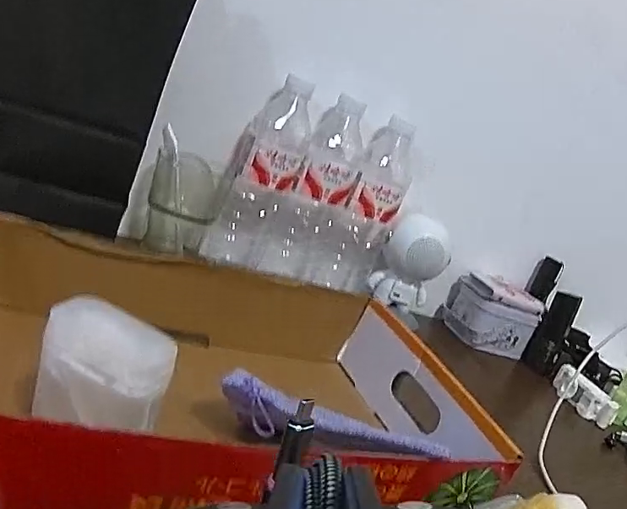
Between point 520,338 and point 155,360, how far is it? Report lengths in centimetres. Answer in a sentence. Point 155,360 and point 520,338 sit about 62.3 cm from each other.
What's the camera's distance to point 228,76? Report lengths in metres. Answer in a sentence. The depth of point 228,76 is 0.669 m.
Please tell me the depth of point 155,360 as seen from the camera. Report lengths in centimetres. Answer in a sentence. Along the camera's viewing axis, point 155,360 is 30.6 cm out.
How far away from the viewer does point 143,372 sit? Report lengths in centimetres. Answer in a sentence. The estimated depth of point 143,372 from the camera is 29.9 cm.
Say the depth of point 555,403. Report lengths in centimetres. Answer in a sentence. From where the picture was taken, point 555,403 is about 71.6 cm away.
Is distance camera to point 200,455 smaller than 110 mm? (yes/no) no
